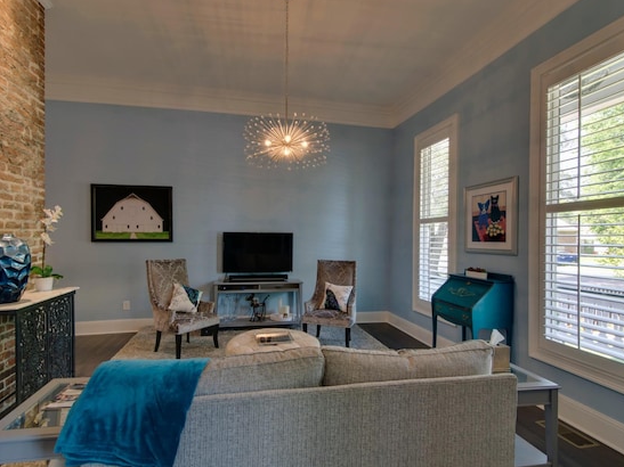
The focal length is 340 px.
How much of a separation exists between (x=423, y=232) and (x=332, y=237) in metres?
1.34

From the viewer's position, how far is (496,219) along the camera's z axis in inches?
126

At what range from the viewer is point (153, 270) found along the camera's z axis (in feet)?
12.4

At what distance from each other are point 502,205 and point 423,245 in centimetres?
143

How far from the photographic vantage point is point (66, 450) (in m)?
1.10

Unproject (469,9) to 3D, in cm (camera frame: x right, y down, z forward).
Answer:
(137, -196, 299)

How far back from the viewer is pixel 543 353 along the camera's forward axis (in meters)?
2.69

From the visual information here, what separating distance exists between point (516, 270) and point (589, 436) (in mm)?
1265

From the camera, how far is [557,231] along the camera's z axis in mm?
2607

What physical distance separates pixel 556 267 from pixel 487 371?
5.05 ft

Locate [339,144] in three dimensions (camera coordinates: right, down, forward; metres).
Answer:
(0.41, -1.35, 5.13)

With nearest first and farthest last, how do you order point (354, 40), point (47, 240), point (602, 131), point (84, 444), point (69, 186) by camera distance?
1. point (84, 444)
2. point (602, 131)
3. point (47, 240)
4. point (354, 40)
5. point (69, 186)

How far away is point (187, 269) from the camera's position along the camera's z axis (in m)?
4.69

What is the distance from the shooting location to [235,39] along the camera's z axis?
3.45m

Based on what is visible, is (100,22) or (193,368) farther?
(100,22)

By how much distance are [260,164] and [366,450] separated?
4.13 meters

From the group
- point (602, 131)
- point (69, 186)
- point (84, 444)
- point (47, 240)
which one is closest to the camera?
point (84, 444)

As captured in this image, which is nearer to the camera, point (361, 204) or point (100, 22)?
point (100, 22)

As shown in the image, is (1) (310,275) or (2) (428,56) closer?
(2) (428,56)

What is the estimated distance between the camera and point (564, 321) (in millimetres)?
2515

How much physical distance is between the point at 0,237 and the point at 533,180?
396 centimetres

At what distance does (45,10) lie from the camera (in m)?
3.03

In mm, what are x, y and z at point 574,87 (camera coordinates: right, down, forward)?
(1916, -1070, 2504)
